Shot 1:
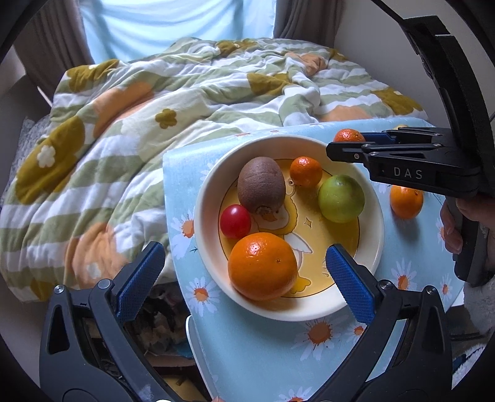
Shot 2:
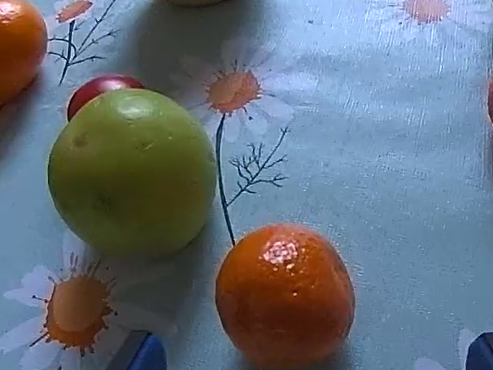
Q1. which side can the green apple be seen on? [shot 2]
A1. Left.

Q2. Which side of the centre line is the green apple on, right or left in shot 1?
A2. Right.

